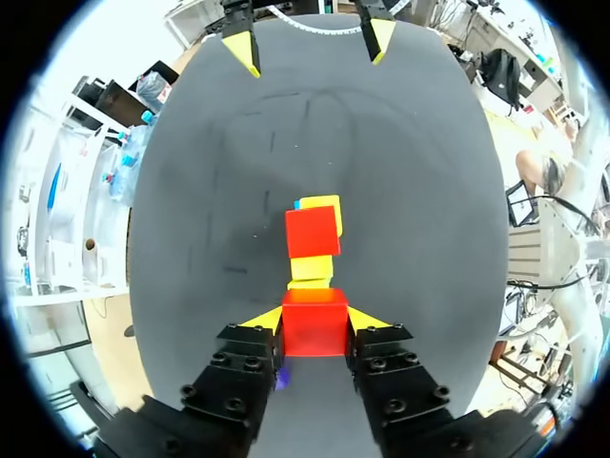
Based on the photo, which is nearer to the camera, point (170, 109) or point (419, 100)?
point (419, 100)

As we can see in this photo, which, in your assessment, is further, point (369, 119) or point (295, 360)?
point (369, 119)

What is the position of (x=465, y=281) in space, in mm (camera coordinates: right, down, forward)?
(212, 68, 216)

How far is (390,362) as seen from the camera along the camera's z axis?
6.2 cm

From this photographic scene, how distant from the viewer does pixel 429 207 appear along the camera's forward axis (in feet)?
0.755

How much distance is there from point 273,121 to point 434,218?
0.863ft

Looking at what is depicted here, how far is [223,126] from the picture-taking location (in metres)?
0.267

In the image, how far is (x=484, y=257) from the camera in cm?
21.6

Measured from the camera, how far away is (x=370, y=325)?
0.271 ft

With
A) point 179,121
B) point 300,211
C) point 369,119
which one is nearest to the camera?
point 300,211

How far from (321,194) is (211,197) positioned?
0.156m

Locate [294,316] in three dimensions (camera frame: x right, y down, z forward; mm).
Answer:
(-9, 40, 92)

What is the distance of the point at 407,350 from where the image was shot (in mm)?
66

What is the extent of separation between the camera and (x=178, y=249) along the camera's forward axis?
9.99 inches

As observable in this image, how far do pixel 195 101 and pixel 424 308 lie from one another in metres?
0.525

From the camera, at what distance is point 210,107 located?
0.905ft

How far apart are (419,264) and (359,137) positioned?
18.4cm

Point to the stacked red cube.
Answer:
(313, 232)
